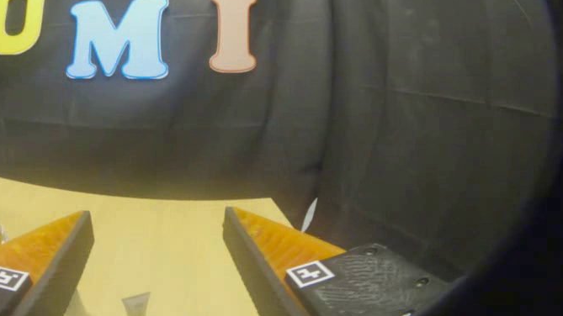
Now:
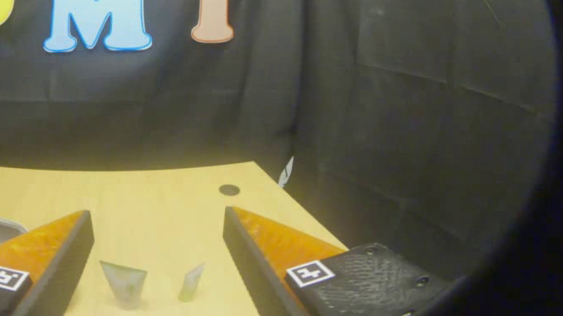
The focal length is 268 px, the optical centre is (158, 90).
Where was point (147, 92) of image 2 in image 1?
[164, 121]
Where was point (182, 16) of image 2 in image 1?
[200, 44]
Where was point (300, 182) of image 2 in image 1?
[322, 222]
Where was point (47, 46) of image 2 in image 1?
[69, 72]
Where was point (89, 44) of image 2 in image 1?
[108, 72]
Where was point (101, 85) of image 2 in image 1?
[118, 112]
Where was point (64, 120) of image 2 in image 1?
[81, 144]
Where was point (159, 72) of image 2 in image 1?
[176, 102]
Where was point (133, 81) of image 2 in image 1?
[150, 109]
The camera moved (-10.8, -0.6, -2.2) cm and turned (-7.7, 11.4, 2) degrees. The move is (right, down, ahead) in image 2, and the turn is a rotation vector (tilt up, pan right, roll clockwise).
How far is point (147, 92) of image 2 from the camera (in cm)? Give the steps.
Same point in image 1: (164, 121)
Lens distortion: small
With the camera's turn undone = (164, 121) rotated by (7.7, -11.4, -2) degrees = (111, 86)
Parallax in x = 111 - 147 = -36 px
Pixels from centre = 111 - 158 = -47 px
Depth = (focal length · move right - pixels from centre · move ahead) / parallax = (268 · (-10.8) - (-47) · (-2.2)) / (-36) = (-2894.4 - 103.4) / (-36) = -2997.8 / (-36) = 83.3 cm
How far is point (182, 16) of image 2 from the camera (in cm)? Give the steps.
Same point in image 1: (200, 44)
Lens distortion: too large to triangulate
Depth by eye ≈ 79.7 cm
